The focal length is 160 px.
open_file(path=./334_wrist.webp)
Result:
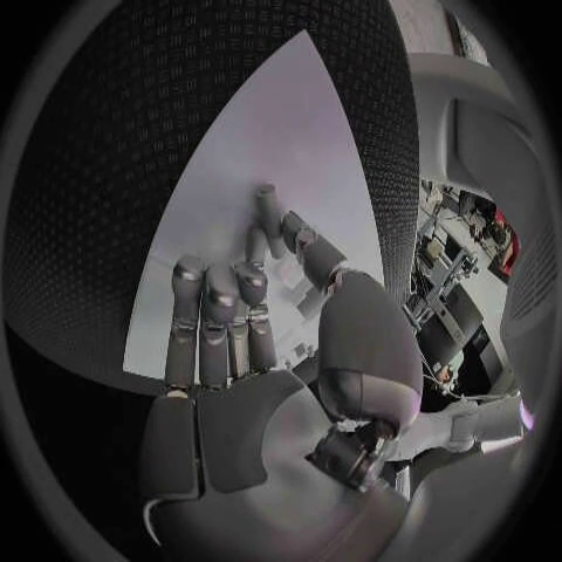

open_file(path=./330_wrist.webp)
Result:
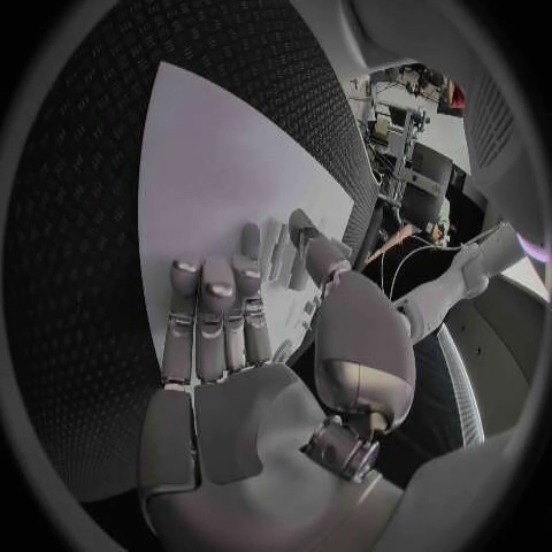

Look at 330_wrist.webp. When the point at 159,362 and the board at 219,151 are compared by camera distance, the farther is the point at 159,362.
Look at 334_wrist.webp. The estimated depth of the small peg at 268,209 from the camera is 111 mm.
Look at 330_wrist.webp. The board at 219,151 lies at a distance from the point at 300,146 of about 94 mm.
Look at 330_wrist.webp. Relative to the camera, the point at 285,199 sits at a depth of 155 mm.
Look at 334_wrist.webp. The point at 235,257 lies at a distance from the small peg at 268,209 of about 48 mm.
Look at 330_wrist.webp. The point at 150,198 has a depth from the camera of 69 mm.
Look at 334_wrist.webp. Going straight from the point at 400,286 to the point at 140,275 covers 569 mm.
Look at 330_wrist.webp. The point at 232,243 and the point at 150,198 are 72 mm apart.
